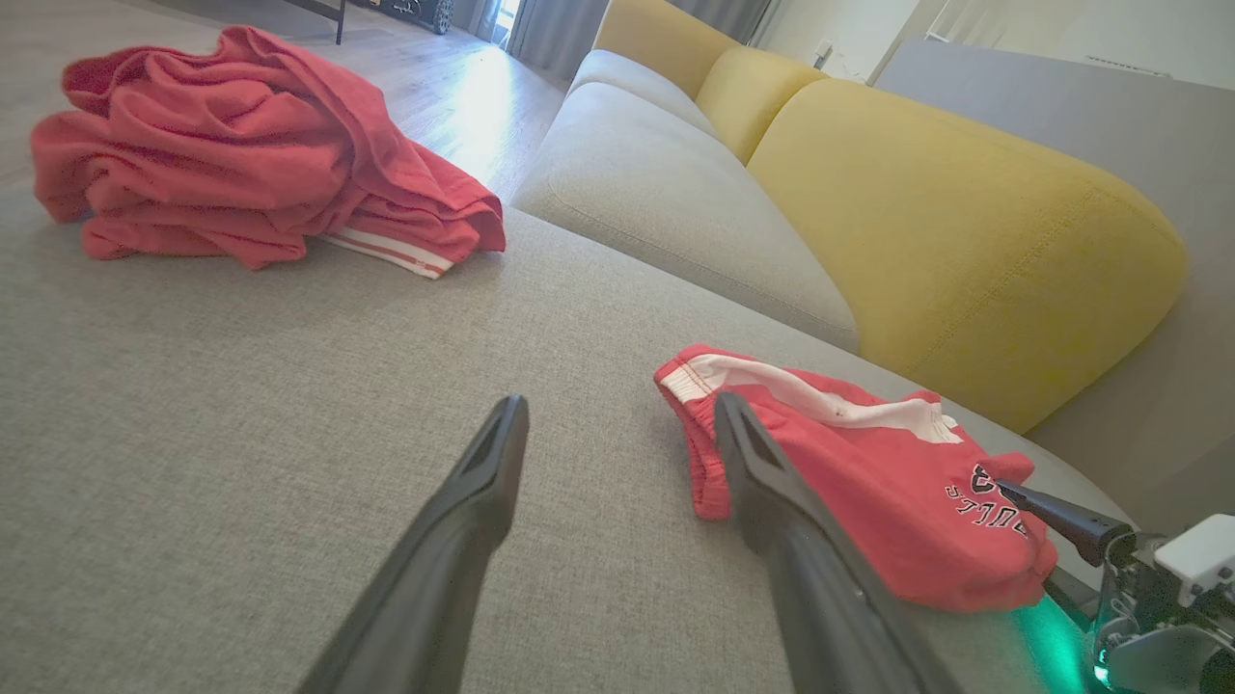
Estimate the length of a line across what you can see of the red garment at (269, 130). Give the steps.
True span ≈ 10.5 cm
Endpoints: (264, 264), (274, 36)
Span in the image = √((274 − 264)² + (264 − 36)²) = 228 px
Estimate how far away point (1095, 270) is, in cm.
58.4
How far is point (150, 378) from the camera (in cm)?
17.0
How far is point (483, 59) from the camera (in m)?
2.673
